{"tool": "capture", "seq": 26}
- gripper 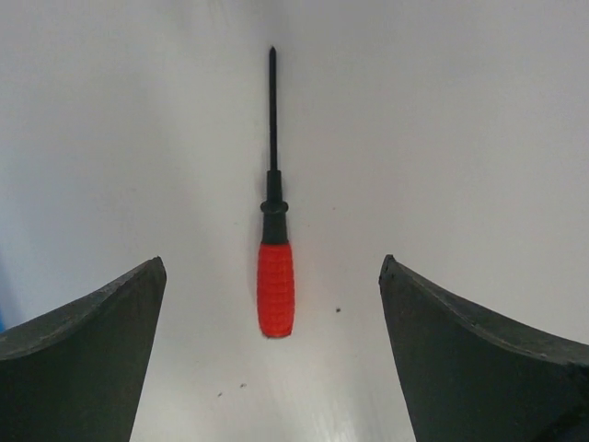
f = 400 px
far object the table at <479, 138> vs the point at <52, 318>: table at <479, 138>
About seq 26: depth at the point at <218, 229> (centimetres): 24.5
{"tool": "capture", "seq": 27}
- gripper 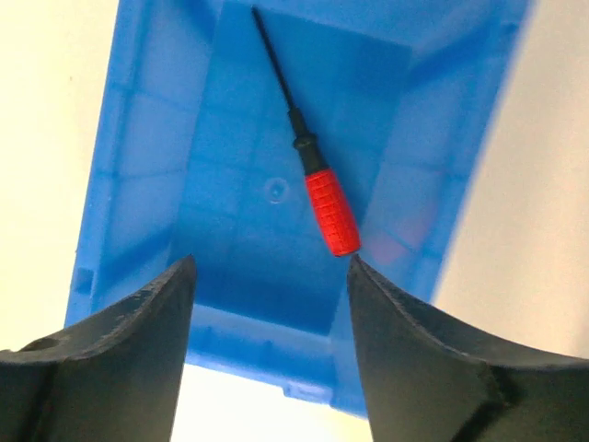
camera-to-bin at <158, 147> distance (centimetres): 20.1
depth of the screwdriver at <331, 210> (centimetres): 24.8
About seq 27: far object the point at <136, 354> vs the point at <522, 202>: point at <522, 202>
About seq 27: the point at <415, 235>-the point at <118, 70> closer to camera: point at <118, 70>
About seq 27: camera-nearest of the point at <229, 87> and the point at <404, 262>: point at <404, 262>
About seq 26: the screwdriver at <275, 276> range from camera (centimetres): 23.0
